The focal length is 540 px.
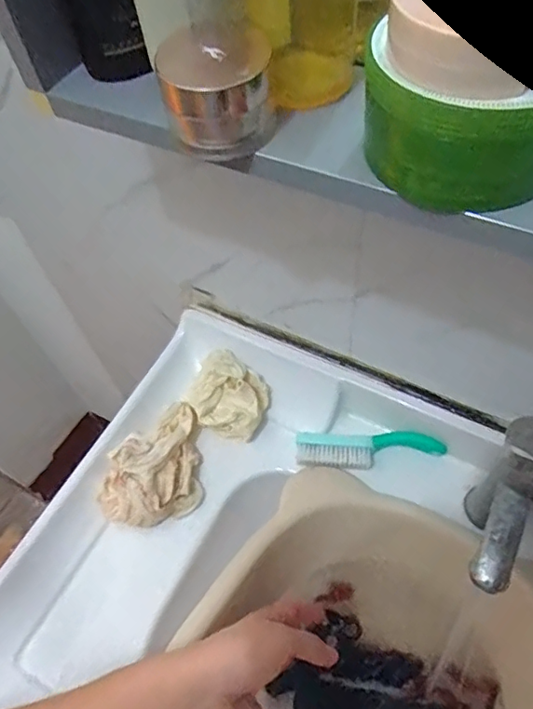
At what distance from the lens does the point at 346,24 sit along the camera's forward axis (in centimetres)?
28.8

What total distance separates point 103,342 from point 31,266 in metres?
0.284

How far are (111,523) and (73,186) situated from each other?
1.855 feet

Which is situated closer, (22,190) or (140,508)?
(140,508)

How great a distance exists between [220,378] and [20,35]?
0.373m

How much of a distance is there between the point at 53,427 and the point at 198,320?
88.7 cm

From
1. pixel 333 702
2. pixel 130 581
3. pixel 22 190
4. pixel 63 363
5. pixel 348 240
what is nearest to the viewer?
pixel 348 240

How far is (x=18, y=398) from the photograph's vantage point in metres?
1.291

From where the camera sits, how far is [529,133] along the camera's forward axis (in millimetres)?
227

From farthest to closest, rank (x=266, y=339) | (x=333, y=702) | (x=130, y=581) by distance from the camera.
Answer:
1. (x=266, y=339)
2. (x=130, y=581)
3. (x=333, y=702)

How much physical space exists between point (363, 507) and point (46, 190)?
691 mm

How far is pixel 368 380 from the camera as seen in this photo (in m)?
0.603

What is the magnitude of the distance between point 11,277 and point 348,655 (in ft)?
2.945

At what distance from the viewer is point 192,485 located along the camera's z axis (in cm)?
58.4

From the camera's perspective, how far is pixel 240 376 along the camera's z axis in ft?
1.995

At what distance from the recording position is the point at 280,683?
512 mm

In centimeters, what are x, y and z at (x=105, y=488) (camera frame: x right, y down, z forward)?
(-17.0, 14.1, 57.0)

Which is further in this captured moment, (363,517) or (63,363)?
(63,363)

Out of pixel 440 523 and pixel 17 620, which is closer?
pixel 17 620

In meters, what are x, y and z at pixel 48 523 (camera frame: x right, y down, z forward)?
(-0.222, 0.173, 0.552)

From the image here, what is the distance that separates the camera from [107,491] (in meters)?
0.568

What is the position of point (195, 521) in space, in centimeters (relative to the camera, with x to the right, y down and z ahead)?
(-7.8, 18.3, 59.2)

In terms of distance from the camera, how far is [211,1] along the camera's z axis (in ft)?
0.925
